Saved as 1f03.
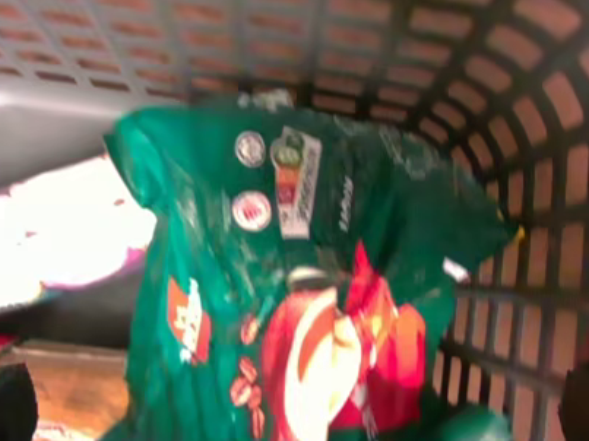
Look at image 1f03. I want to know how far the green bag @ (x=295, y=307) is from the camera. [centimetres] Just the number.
16.4

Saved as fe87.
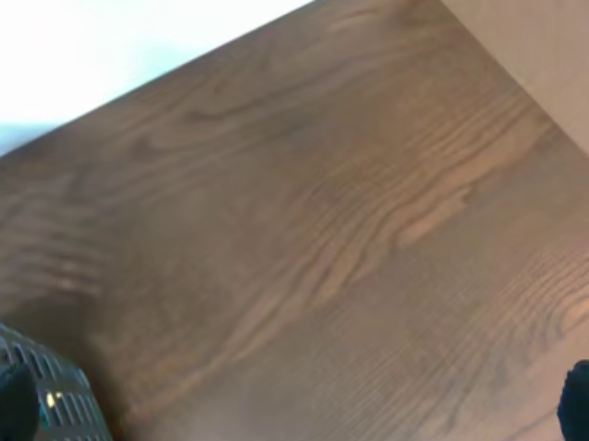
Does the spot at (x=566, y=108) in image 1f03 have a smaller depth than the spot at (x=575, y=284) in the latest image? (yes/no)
yes

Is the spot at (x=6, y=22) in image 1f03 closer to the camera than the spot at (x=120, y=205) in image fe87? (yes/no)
yes

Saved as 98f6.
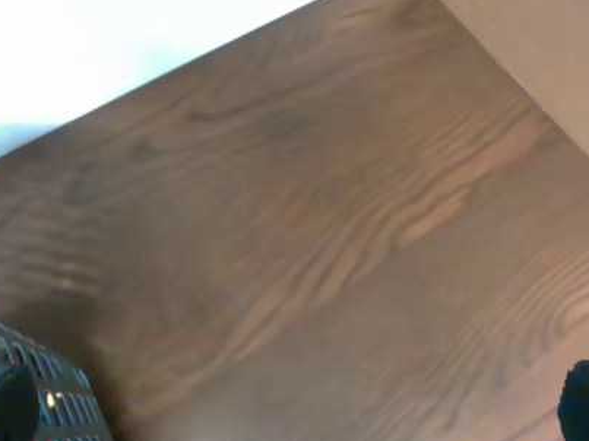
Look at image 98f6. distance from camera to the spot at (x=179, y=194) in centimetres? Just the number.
56.2

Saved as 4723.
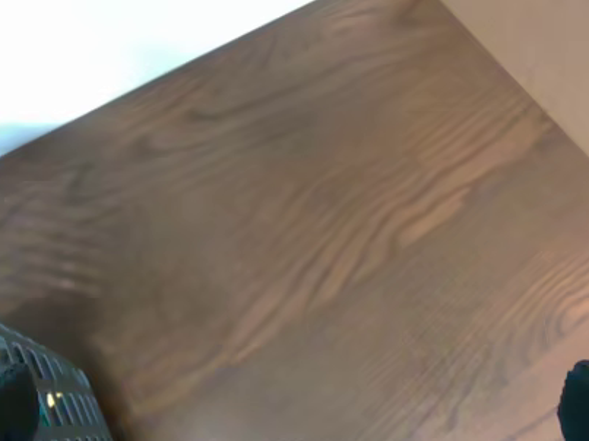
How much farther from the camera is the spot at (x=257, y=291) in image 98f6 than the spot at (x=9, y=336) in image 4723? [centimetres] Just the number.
18.5

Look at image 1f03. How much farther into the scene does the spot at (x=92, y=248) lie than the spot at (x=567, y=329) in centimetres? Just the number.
6.4

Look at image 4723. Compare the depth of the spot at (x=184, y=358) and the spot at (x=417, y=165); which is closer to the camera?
spot at (x=184, y=358)

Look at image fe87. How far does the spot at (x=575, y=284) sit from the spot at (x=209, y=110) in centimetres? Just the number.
48.3

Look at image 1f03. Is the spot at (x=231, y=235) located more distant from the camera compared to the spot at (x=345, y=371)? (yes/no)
yes

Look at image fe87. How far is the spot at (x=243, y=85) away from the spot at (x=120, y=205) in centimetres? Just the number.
21.6

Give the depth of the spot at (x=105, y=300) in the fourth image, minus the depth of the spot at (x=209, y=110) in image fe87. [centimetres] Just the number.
-8.5

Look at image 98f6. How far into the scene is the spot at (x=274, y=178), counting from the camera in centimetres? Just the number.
57.2

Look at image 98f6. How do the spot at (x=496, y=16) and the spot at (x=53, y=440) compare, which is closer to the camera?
spot at (x=53, y=440)

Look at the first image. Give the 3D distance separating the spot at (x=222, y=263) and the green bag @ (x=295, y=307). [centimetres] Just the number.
3.9

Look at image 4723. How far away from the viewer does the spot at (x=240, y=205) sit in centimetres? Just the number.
55.9

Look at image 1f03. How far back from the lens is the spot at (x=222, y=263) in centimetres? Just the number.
18.7

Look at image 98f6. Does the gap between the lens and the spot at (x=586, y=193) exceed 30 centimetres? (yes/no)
yes

